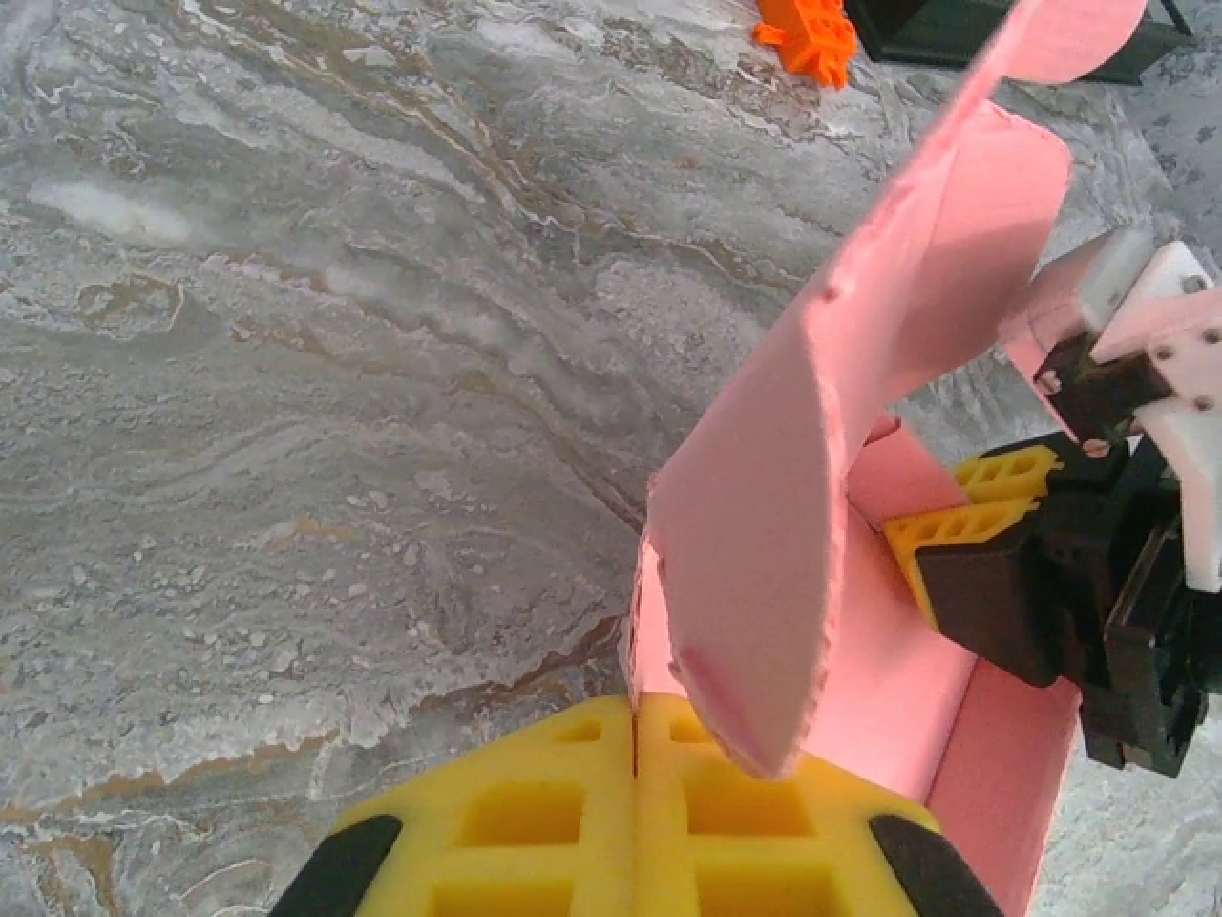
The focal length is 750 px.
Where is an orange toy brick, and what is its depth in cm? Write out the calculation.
Pixel: (812, 33)
Edge pixels: (764, 44), (856, 44)
Span in pixels = 856 - 764 = 92 px
True span: about 4.4 cm
Depth = focal length * true span / span in pixels = 750 * 4.4 / 92 = 35.9 cm
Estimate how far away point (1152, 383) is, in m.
0.161
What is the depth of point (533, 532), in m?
0.213
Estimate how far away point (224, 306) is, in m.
0.191
